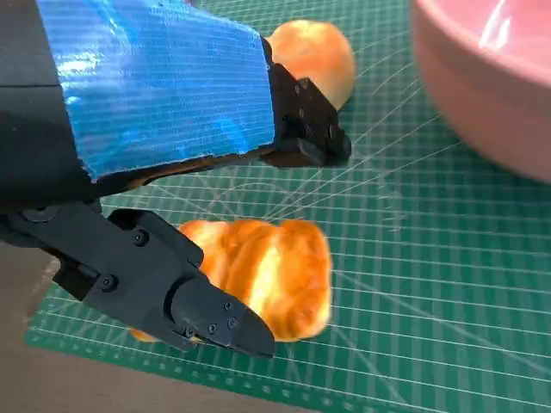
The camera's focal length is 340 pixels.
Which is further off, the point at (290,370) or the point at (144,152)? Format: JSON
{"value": "point at (290,370)"}
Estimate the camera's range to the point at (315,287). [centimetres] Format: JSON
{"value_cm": 14.2}
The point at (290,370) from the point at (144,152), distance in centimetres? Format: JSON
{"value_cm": 13.8}
